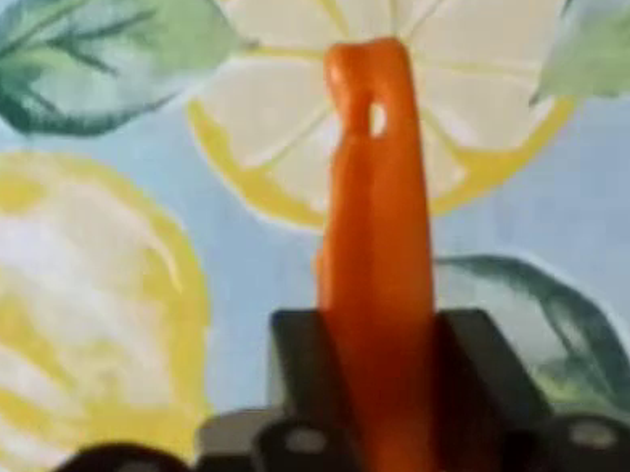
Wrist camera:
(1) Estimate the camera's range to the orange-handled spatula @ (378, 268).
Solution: 16.2 cm.
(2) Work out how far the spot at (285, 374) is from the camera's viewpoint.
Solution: Depth: 14.9 cm.
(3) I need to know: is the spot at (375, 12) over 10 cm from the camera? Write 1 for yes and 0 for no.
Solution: 1
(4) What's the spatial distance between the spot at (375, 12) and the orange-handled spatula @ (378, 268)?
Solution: Approximately 8.4 cm.
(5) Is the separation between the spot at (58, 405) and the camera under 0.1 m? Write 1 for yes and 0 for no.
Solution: 0
